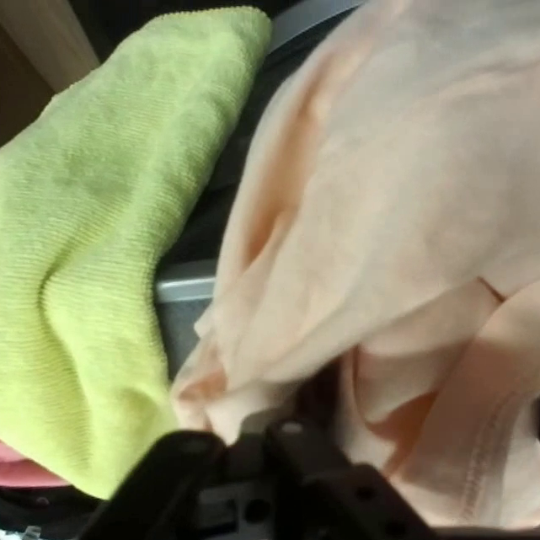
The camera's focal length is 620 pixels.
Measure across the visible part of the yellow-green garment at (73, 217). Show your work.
Actual span ≈ 17.9 cm
Edges: (17, 449), (113, 53)
Span in the image = √((113 − 17)² + (449 − 53)²) = 407 px
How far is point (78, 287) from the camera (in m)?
0.219
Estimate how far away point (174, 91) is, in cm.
26.5
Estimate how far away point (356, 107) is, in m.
0.132
